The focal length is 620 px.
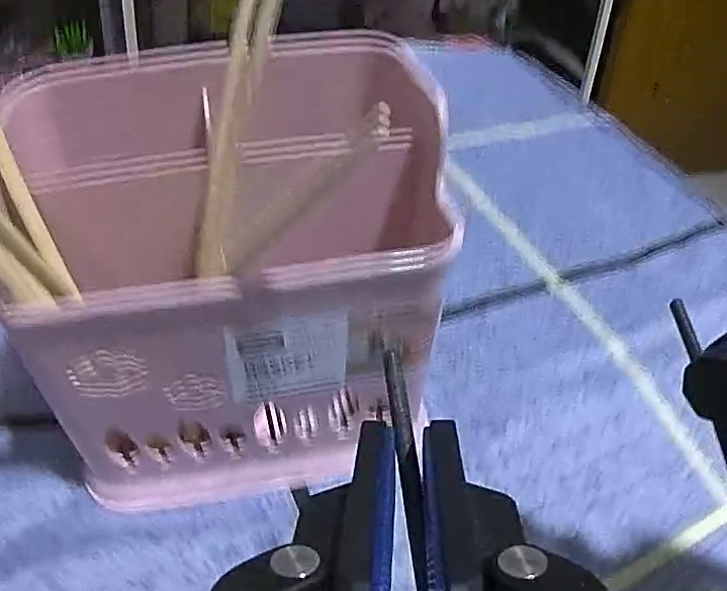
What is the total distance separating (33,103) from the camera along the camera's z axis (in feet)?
0.646

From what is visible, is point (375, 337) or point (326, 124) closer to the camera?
point (375, 337)

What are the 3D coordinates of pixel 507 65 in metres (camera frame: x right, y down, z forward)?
(0.132, -0.215, 0.544)

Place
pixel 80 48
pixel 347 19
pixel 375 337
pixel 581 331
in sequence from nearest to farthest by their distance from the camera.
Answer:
pixel 375 337, pixel 581 331, pixel 80 48, pixel 347 19

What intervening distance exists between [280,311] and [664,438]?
0.191 meters

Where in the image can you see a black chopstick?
(397, 381)

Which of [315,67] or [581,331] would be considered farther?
[581,331]

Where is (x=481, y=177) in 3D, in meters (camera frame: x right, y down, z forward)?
(0.078, -0.079, 0.405)

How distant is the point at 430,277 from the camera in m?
0.184

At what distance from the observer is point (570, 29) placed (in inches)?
54.41

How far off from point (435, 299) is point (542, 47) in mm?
1516

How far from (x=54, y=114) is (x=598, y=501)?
0.263 m

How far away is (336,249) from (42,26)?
3.444 feet

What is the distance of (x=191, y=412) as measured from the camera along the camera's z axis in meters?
0.202

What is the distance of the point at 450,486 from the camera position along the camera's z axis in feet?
0.321

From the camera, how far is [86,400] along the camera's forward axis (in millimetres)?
185

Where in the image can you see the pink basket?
[259,350]

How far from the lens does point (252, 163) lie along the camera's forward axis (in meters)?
0.195

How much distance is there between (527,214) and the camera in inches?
14.83
